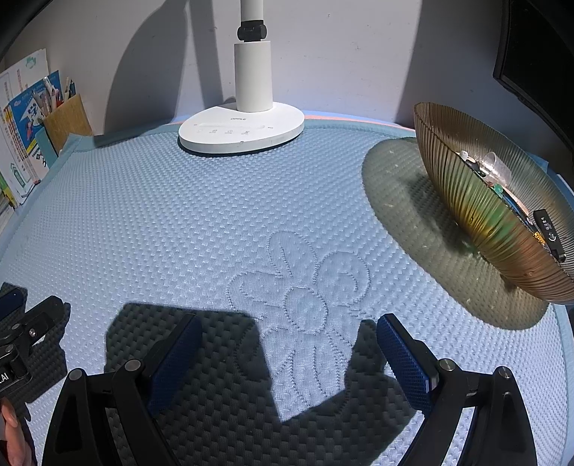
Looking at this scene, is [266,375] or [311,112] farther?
[311,112]

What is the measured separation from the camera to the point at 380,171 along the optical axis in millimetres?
204

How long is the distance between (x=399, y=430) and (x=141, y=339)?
141 mm

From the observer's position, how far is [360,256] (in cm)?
13.7

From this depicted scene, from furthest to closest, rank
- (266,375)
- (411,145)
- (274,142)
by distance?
(411,145) → (274,142) → (266,375)

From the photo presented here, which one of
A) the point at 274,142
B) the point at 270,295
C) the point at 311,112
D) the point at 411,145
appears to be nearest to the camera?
the point at 270,295

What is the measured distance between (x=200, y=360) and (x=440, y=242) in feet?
0.575

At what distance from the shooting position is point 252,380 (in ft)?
0.293

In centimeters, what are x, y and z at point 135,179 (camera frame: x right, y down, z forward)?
(-15.5, -5.8, 19.7)

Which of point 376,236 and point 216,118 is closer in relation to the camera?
point 376,236

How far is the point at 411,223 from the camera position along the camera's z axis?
0.158m

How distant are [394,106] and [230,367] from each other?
1.337 feet

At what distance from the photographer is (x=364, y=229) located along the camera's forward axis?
0.501 ft

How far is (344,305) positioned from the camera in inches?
4.56

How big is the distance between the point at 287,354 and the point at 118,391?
76mm

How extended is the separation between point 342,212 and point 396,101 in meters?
0.285

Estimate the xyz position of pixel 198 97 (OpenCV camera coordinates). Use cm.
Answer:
(-14.5, -22.8, 31.9)

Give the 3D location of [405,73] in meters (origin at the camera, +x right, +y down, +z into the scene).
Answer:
(0.185, -0.256, 0.266)

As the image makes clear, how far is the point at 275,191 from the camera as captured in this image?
17.8cm

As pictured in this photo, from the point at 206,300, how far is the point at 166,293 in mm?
26

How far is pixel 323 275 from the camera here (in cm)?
12.8

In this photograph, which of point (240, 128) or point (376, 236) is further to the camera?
point (240, 128)

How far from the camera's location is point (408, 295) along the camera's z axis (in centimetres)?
11.9
